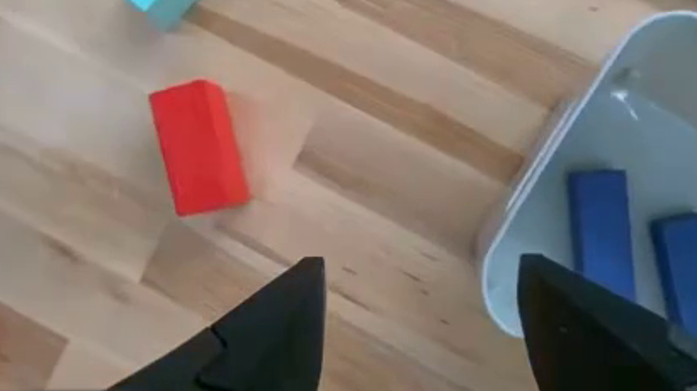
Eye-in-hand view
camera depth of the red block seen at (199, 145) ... 263 mm
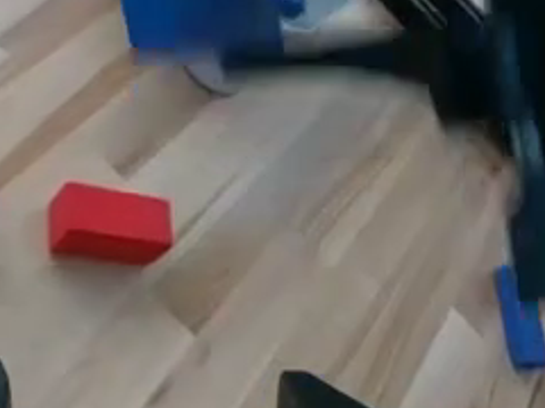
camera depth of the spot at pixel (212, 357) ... 410 mm
